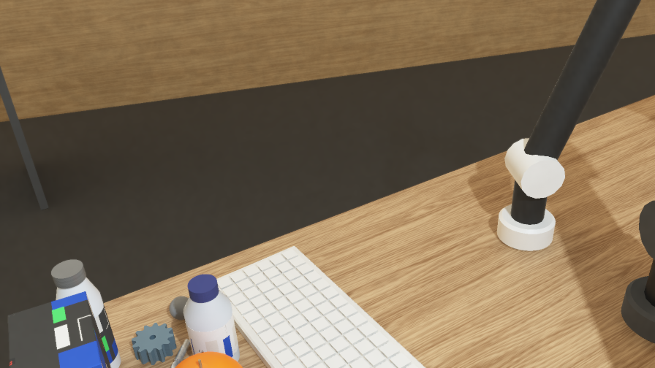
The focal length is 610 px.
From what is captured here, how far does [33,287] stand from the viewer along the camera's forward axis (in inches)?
89.26

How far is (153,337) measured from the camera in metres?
0.68

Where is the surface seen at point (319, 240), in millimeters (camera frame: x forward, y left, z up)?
(851, 11, -79)

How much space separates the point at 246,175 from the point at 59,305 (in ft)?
7.83

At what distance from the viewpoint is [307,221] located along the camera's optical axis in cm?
254.7

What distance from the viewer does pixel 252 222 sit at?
8.411ft

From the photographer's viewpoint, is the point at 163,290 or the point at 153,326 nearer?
the point at 153,326

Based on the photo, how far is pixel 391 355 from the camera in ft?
2.10

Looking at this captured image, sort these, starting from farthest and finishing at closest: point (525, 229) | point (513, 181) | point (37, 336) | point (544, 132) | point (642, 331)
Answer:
1. point (513, 181)
2. point (525, 229)
3. point (544, 132)
4. point (642, 331)
5. point (37, 336)

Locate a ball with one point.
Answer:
(178, 307)

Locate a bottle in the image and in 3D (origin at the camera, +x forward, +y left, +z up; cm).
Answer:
(210, 318), at (61.5, 11.9, -13.7)

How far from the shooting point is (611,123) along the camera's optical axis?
3.661 ft

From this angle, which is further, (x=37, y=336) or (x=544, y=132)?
(x=544, y=132)

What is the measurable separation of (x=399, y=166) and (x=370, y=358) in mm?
2310

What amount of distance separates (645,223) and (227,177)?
2.41m

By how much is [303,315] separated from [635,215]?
50.6 centimetres

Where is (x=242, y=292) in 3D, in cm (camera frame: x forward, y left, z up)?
(74.4, 10.4, -13.3)

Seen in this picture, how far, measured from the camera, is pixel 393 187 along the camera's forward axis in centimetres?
274.8

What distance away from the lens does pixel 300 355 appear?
64.7cm

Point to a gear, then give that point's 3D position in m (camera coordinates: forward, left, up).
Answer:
(153,343), at (0.669, 0.191, -0.176)
